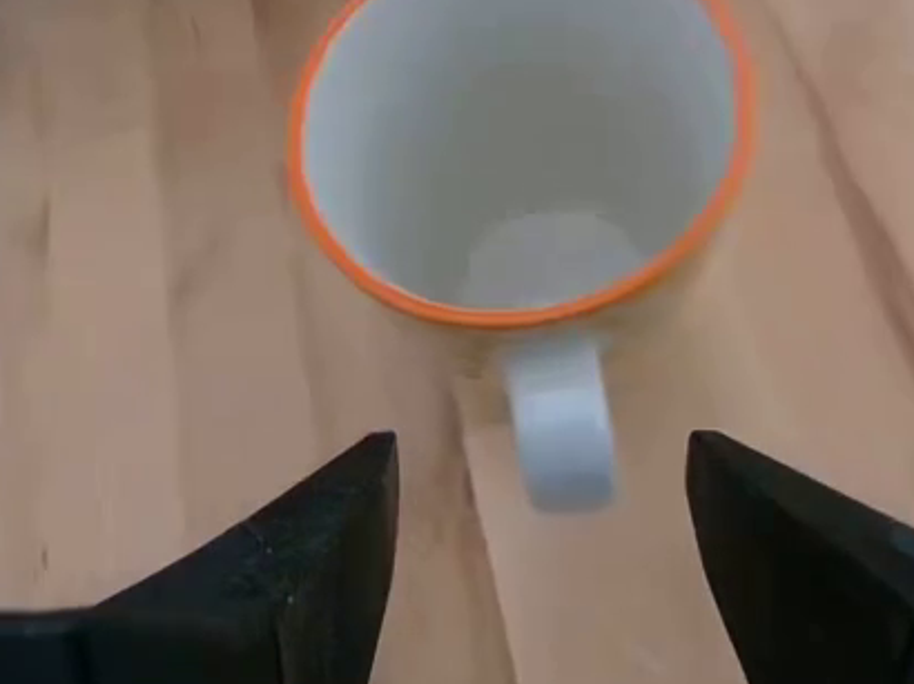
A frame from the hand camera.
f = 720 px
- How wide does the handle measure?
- Probably around 1.7 centimeters.
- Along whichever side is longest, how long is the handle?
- I'd put the handle at 3.4 centimeters.
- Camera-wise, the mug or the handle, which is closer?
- The handle is nearer.
